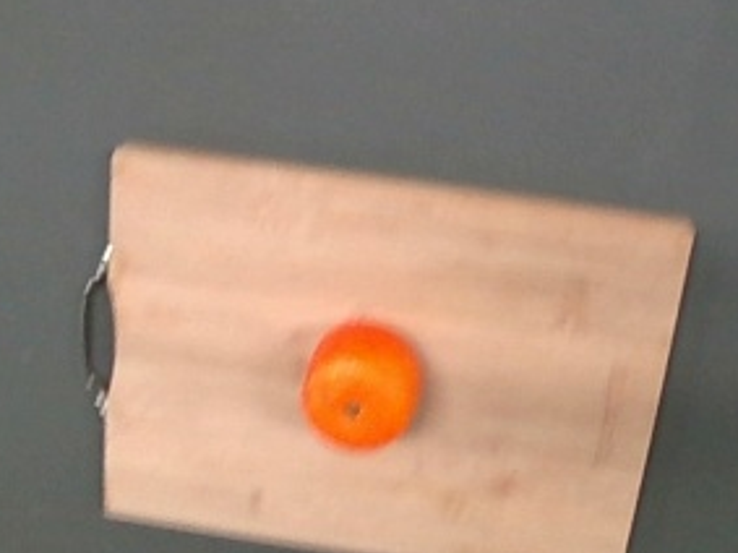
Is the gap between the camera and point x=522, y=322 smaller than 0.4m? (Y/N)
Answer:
N
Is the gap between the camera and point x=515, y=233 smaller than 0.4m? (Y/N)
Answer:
N
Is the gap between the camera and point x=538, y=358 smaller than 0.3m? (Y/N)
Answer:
N
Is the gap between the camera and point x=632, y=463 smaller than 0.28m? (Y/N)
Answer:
N
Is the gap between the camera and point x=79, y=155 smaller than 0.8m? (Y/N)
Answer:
Y
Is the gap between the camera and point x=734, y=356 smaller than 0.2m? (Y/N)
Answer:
N
